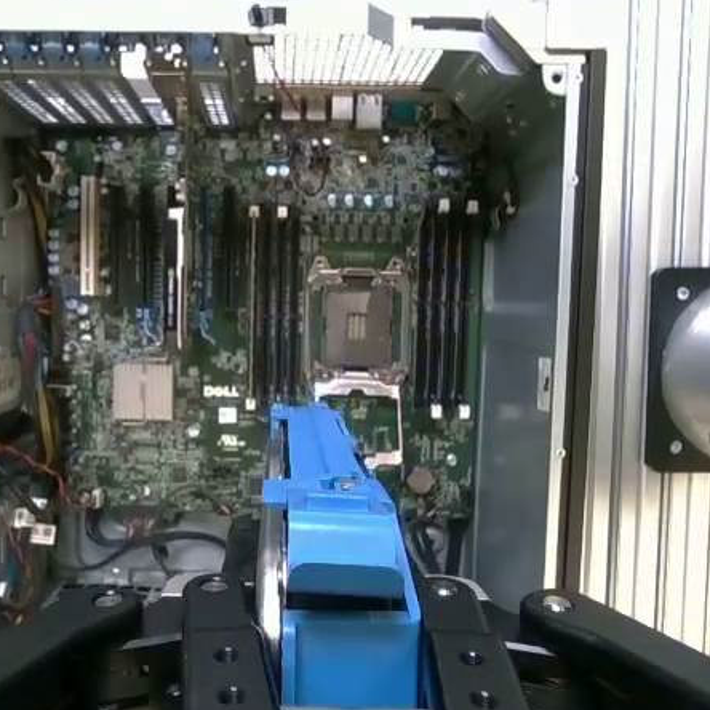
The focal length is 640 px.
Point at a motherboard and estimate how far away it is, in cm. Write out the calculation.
Pixel: (237, 272)
Endpoints: (59, 310), (478, 310)
Apparent size = 478 - 59 = 419 px
Actual size ~ 31.2 cm
Depth = focal length * actual size / apparent size = 640 * 31.2 / 419 = 47.7 cm
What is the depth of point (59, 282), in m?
0.471
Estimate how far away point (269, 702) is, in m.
0.082
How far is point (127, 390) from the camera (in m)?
0.473
